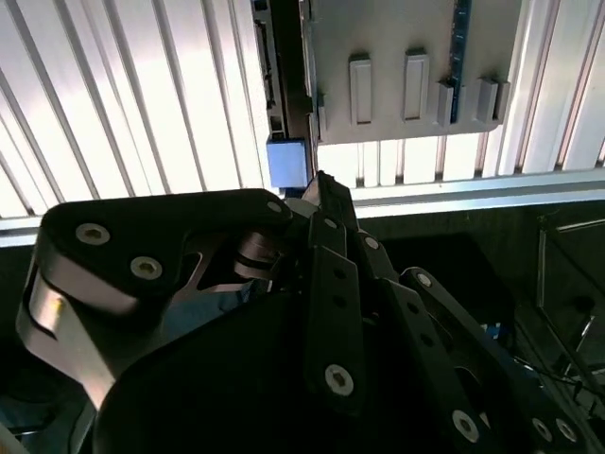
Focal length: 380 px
1. I need the holder @ x=416, y=87 at the disk. Do I move it left or right in the picture?
Left
2. Seen from the camera, does the holder @ x=416, y=87 have to move closer or farther to get over to the disk?
Closer
3. Hey, can you tell me if the holder @ x=416, y=87 is narrower than 1.4 in? Yes or no?
Yes
